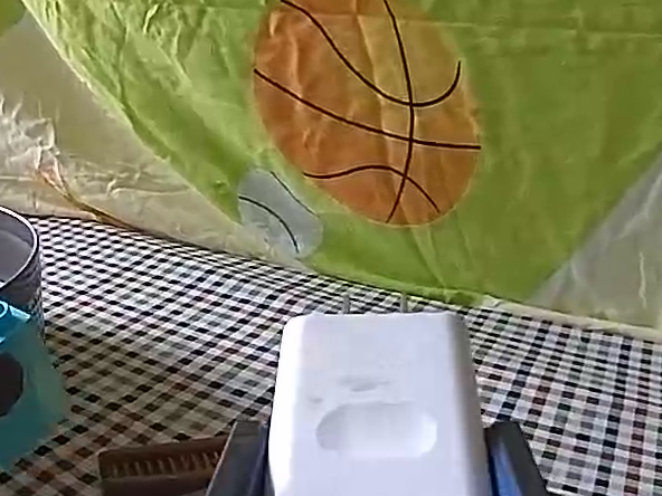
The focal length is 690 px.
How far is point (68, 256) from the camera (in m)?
0.481
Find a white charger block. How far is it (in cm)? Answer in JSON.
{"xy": [379, 464], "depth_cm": 10.6}
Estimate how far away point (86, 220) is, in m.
0.545
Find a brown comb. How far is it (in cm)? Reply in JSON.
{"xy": [138, 479], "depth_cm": 24.1}
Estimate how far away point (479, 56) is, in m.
0.399
